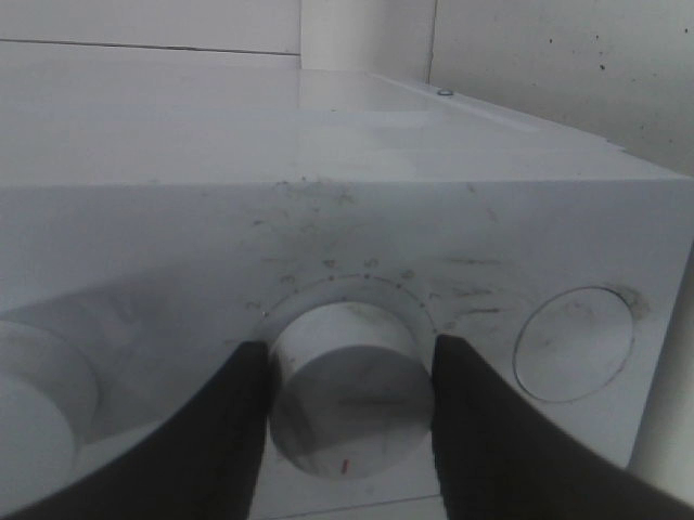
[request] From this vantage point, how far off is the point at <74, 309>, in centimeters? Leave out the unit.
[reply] 11.3
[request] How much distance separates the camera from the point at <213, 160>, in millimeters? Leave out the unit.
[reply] 126
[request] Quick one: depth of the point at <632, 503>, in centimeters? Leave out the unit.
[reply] 6.2
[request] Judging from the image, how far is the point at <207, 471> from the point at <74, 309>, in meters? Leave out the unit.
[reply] 0.058
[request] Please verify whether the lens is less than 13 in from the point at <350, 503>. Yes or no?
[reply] yes
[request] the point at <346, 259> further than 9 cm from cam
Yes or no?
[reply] yes
